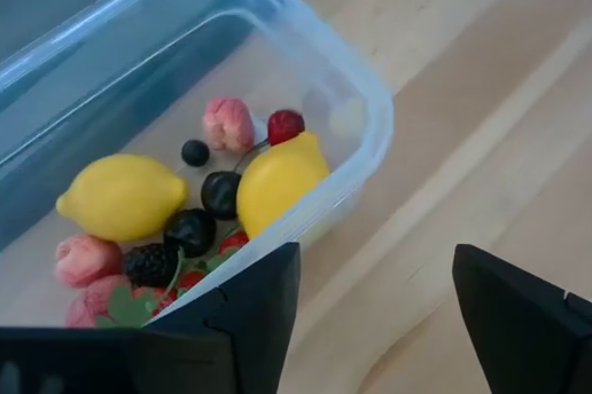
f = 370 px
* **width of the red berry near [286, 125] in scene:** 0.019 metres
* **further back: the tupperware or the dark berry near [148, 260]:** the tupperware
* **the dark berry near [148, 260] width across:** 0.027 metres
* **the red berry near [286, 125] depth (from camera):** 0.191 metres
